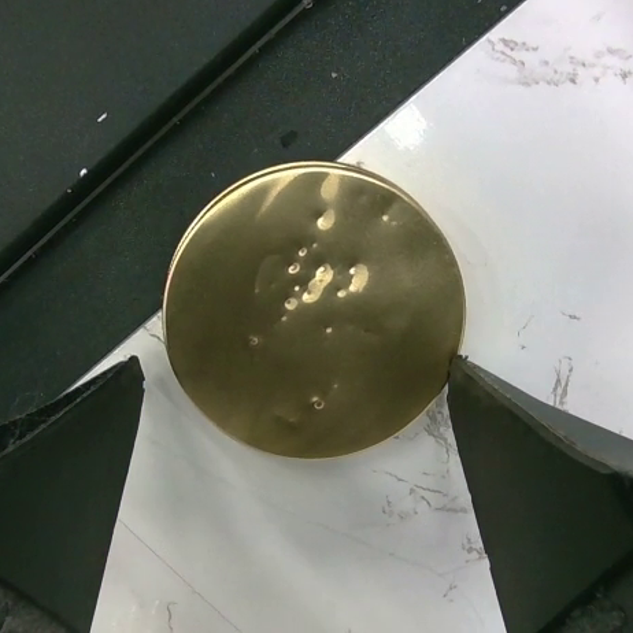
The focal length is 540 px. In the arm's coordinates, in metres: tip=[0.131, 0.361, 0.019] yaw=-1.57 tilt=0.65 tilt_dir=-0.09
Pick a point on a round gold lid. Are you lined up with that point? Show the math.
Round gold lid: at (314, 300)
Going straight down, the gripper lands at: (294, 378)
Error right in the image ~ 0.005 m
Error up in the image ~ 0.023 m
Image right, in the arm's axes = (cos(yaw), sin(yaw)) = (cos(-1.57), sin(-1.57)) = (0.001, -1.000)
Image up, in the arm's axes = (-sin(yaw), cos(yaw)) = (1.000, 0.001)
Move = error right * image right + error up * image up = 0.005 * (0.001, -1.000) + 0.023 * (1.000, 0.001) = (0.023, -0.005) m
Goal = tip + move = (0.131, 0.361) + (0.023, -0.005) = (0.154, 0.356) m
Distance to move = sqrt(0.023**2 + (-0.005)**2) = 0.024 m
Lined up (within 0.02 m)? 0.024 >= 0.02, so no
